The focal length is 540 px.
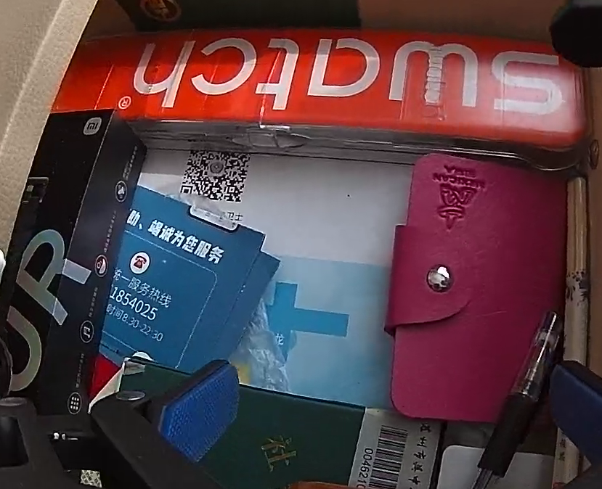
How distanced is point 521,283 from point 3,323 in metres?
0.20

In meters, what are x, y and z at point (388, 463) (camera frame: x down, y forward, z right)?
(0.079, 0.183, 0.030)

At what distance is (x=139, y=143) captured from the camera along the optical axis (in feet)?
0.80

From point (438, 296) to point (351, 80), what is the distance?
96 millimetres

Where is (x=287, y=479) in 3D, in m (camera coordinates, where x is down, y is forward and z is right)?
(0.084, 0.182, -0.007)

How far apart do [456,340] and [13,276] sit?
17.6cm

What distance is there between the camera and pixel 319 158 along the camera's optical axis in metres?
0.24

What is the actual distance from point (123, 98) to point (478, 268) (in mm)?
177

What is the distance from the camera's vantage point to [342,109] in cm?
21.5

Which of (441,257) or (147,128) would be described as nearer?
(441,257)

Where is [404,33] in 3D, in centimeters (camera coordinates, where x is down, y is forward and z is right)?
(-9.1, 21.9, 4.3)

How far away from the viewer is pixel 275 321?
22.0 centimetres

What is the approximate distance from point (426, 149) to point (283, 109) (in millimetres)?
61

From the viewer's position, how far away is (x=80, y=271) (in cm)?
20.7

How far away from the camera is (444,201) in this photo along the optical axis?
0.660 ft

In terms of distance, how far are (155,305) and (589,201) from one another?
0.18 metres

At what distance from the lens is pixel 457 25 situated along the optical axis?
0.21m

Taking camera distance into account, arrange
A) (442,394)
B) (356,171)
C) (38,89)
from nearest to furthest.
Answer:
(38,89), (442,394), (356,171)

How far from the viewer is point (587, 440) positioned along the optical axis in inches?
4.43

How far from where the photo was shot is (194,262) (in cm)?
22.3

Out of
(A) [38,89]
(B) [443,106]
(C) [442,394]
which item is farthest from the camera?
(B) [443,106]

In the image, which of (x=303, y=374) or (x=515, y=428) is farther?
(x=303, y=374)
